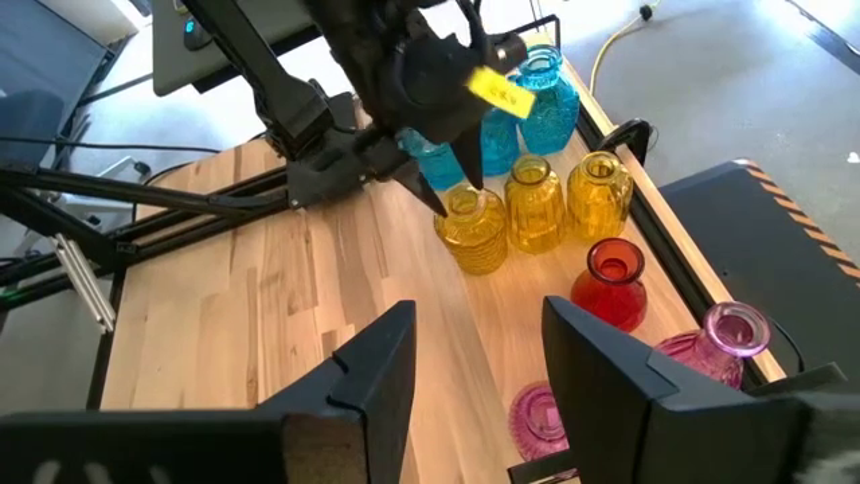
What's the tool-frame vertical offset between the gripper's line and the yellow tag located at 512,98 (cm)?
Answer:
Target offset 4 cm up.
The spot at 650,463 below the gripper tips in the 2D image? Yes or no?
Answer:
Yes.
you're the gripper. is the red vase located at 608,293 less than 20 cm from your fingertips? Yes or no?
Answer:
No
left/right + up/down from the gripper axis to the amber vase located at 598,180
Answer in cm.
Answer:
In the gripper frame, pointing the fingers straight at the amber vase located at 598,180 calls for a shift of 13 cm right and 3 cm down.
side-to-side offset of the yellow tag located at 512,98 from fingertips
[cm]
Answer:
Just about 3 cm right.
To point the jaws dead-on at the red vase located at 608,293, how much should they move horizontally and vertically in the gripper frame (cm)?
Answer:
The in-plane displacement from the gripper axis to the red vase located at 608,293 amounts to 13 cm right and 11 cm down.
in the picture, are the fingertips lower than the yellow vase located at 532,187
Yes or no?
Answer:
Yes.
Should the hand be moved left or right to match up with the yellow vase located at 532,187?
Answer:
Right, I think.
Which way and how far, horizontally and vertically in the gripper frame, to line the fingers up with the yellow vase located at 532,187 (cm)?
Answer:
The gripper should go 7 cm right and 4 cm down.
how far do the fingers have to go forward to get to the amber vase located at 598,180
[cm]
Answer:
30 cm along the approach axis.
